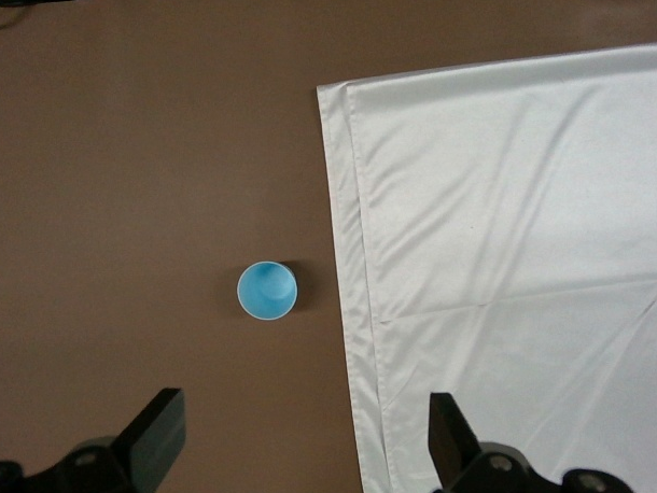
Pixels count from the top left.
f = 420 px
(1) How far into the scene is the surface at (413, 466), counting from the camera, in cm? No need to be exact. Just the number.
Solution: 63
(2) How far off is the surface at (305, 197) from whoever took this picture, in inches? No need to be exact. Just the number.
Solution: 24
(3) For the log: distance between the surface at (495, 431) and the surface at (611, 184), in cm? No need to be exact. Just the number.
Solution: 40
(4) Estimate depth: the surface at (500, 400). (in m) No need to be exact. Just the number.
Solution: 0.62
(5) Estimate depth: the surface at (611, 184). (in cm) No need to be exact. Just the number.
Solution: 60
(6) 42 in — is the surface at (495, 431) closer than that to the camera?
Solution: yes
